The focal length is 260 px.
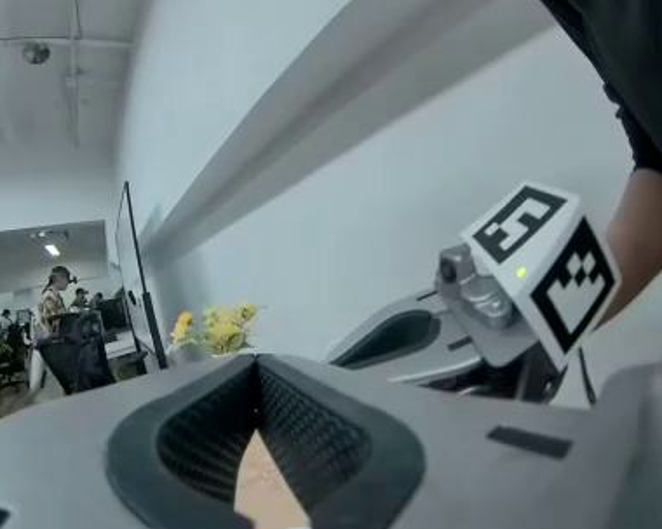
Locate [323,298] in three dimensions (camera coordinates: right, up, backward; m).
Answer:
(-0.020, -0.096, -0.755)

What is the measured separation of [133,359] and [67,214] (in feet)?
6.339

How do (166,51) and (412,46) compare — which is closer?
(412,46)

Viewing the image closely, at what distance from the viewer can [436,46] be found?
0.397 m

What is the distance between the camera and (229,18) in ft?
1.566

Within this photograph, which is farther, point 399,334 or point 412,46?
point 412,46

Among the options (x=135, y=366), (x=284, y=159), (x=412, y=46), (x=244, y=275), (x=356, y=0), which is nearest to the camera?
(x=356, y=0)

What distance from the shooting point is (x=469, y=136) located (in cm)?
42.8

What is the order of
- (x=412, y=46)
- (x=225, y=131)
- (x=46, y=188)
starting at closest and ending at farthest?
1. (x=412, y=46)
2. (x=225, y=131)
3. (x=46, y=188)

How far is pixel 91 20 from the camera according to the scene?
31.00 inches

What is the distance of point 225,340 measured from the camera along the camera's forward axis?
58.4cm

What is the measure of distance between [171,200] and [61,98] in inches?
85.34

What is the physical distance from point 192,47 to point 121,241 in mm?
1393

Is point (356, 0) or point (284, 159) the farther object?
point (284, 159)

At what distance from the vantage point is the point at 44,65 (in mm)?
879

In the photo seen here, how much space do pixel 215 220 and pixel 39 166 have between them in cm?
281.0

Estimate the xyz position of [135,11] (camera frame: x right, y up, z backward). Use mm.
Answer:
(-1201, 1714, -926)

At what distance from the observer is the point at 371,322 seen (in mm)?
227

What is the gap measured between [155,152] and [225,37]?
31.30 inches

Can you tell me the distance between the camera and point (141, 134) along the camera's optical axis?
118.6 centimetres

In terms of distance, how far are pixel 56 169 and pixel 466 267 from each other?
11.781ft

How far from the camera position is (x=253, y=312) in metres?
0.686

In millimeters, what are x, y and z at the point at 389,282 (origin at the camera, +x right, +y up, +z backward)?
(130, -41, -612)
